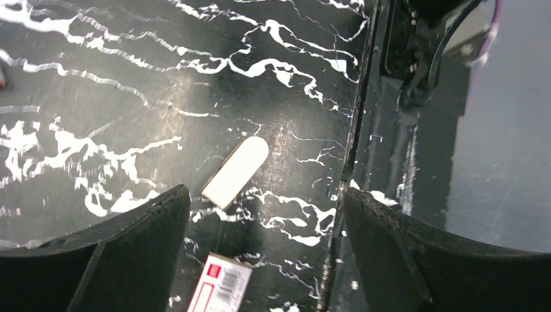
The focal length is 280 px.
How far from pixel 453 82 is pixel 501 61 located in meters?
0.084

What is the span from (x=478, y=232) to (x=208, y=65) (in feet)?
1.113

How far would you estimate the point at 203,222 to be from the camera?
0.796 ft

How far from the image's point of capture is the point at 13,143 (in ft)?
0.704

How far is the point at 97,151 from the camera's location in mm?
228

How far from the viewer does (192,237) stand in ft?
0.786

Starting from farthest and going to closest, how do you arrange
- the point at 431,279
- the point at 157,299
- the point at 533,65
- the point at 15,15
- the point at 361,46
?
1. the point at 533,65
2. the point at 361,46
3. the point at 15,15
4. the point at 157,299
5. the point at 431,279

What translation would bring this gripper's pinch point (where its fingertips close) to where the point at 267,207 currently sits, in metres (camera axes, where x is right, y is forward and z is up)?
(0.000, 0.108, -0.026)

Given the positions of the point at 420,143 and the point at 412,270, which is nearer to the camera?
the point at 412,270

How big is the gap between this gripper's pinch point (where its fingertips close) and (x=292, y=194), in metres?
0.118

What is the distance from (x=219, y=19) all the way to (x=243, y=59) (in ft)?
0.143

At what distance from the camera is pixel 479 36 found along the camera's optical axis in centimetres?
33.9

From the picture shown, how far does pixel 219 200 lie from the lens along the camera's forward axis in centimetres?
21.9

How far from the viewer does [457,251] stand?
0.211ft

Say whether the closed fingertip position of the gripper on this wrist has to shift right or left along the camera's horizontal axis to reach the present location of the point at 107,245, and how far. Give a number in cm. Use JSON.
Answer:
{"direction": "left", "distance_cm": 4.1}

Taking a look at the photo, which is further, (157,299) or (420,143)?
(420,143)

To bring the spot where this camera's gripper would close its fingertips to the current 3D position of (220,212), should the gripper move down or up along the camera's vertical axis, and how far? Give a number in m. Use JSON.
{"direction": "down", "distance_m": 0.029}

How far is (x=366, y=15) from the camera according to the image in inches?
11.98

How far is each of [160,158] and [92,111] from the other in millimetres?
66

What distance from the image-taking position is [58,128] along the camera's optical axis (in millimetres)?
223

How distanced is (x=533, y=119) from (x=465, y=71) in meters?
0.114

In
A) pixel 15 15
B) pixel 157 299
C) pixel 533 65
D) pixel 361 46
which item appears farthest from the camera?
pixel 533 65

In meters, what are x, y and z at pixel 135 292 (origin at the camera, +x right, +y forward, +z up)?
(-0.044, 0.090, -0.043)

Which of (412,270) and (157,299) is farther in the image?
(157,299)

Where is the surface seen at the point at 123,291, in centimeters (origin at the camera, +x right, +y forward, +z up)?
(-4.3, 8.2, -3.9)

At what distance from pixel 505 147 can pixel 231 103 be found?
0.329m

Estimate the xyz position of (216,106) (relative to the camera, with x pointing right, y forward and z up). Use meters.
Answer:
(-0.049, 0.255, 0.048)
